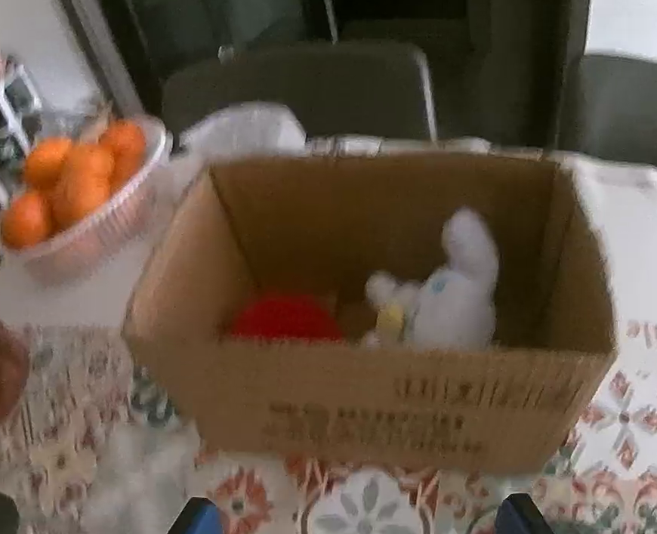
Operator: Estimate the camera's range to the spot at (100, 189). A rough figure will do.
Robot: about 455 mm
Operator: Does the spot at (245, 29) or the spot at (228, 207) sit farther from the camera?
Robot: the spot at (245, 29)
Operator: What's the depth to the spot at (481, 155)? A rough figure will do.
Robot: about 270 mm
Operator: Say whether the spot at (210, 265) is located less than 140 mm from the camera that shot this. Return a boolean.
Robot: false
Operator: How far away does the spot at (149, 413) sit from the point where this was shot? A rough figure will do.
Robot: about 361 mm
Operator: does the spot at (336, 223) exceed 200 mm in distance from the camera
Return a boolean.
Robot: true
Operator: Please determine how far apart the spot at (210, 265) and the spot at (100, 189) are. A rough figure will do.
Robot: about 233 mm
